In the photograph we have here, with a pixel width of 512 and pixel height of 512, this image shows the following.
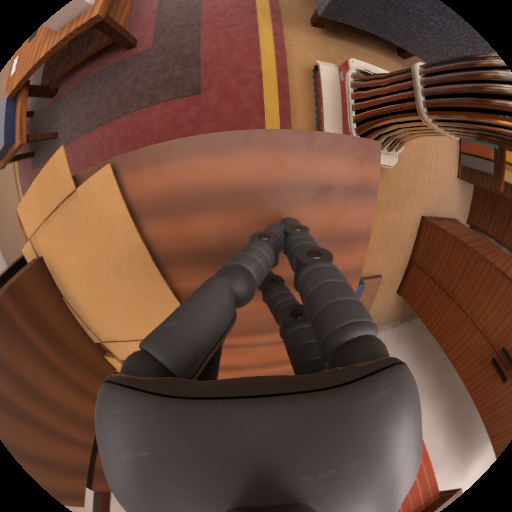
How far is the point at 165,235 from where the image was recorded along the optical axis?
5.84 inches

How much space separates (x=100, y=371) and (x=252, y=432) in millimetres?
376

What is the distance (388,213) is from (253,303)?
1.301 meters

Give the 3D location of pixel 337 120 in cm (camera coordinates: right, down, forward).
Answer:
(38.2, -63.5, 67.5)

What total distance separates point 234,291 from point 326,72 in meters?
1.047

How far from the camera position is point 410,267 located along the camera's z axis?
1256mm

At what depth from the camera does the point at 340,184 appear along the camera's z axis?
136mm

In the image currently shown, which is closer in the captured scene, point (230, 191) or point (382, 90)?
point (230, 191)

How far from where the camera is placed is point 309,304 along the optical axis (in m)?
0.063

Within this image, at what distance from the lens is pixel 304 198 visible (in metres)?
0.141

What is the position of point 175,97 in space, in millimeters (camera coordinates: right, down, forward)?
(-397, -781, 646)

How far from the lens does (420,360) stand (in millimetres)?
1185

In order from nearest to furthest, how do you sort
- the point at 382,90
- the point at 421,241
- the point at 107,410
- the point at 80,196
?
1. the point at 107,410
2. the point at 80,196
3. the point at 382,90
4. the point at 421,241

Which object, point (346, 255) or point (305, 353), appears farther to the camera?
point (346, 255)

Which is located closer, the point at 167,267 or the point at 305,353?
the point at 305,353

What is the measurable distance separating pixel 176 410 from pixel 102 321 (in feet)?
0.893

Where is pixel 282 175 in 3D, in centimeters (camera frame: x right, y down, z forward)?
(2.0, -6.0, 13.2)

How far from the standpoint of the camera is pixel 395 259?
1255 millimetres

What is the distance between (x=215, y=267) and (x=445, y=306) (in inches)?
62.54

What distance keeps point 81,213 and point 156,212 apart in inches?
3.41

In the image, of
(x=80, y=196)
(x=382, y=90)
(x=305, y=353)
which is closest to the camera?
(x=305, y=353)

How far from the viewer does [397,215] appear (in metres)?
1.067

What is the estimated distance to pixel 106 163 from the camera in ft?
0.364
